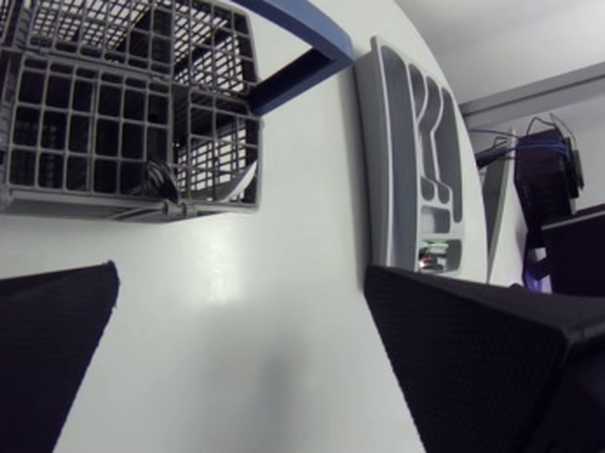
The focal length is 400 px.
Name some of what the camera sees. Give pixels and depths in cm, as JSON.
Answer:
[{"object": "basket", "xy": [49, 98], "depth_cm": 16.2}]

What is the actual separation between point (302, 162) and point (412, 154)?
0.204 m

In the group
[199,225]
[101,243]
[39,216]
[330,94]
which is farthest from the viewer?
[330,94]

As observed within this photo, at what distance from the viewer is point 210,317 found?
350mm

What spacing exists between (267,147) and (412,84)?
35.3cm

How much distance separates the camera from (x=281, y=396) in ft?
1.329

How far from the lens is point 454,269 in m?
0.703

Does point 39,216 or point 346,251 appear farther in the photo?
point 346,251

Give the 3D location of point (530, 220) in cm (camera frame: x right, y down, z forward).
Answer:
(87.5, 0.5, 133.1)

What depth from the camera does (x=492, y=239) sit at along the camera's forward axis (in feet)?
3.444

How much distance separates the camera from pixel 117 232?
0.961ft

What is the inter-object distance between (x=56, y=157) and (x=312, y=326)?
1.120 ft

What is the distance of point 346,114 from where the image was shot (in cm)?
53.7

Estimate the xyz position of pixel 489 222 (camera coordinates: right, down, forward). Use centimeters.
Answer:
(59.1, 0.2, 115.3)

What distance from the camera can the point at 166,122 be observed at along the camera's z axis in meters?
0.205

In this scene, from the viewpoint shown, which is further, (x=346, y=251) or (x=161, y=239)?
(x=346, y=251)

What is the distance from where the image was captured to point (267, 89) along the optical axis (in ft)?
0.767

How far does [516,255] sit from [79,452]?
1321 mm
